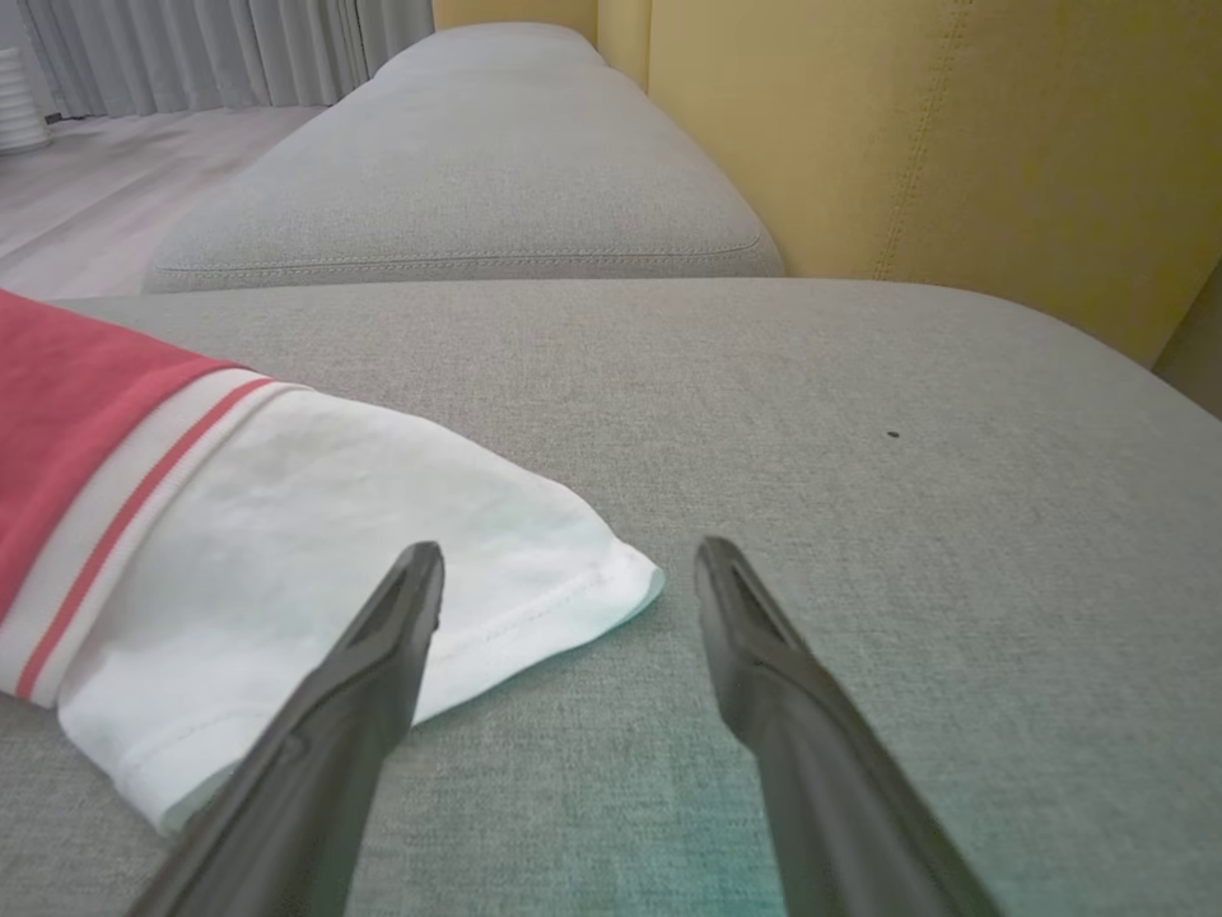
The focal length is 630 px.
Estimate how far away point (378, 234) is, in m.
0.500
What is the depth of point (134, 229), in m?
1.646
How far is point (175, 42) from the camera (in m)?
2.902
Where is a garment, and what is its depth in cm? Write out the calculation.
Position in the image: (80, 511)
Endpoints: (98, 765), (224, 364)
Size in pixels = √((224 - 98)² + (765 - 364)²) = 420 px
Actual size ≈ 9.9 cm
Distance from the camera = focal length × actual size / size in pixels = 630 × 9.9 / 420 = 14.8 cm
